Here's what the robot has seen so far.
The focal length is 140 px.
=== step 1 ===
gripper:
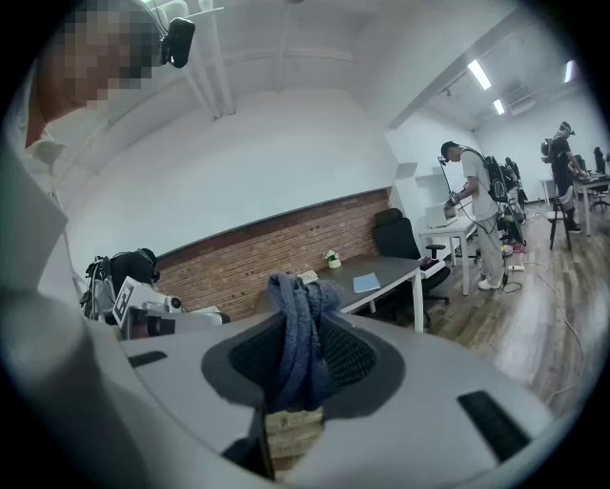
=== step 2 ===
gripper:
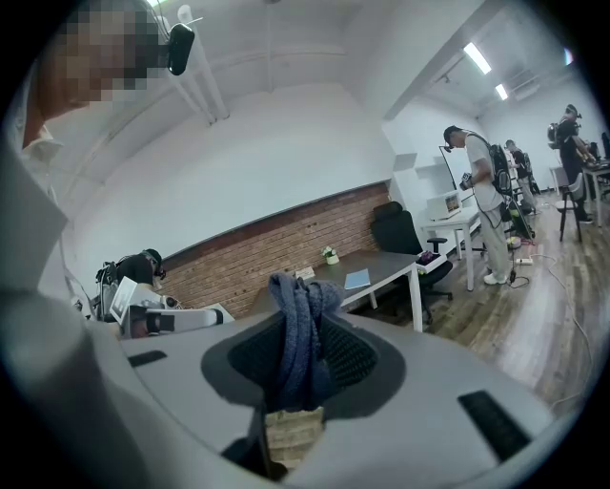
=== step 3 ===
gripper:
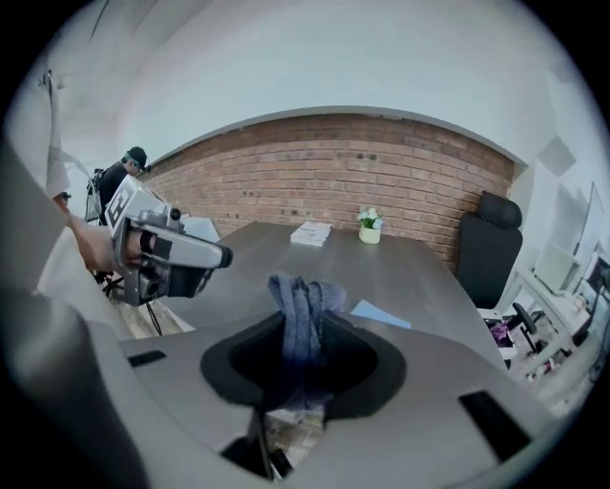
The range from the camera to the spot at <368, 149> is 0.7 metres.
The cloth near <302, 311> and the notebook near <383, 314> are 0.3 metres apart.
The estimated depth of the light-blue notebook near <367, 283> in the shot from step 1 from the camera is 0.8 metres.
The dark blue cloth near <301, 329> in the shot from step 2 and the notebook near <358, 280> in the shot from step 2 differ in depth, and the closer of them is the dark blue cloth.
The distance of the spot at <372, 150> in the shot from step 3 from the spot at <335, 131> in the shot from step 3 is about 0.2 metres.
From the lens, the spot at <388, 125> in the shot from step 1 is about 1.3 metres away.
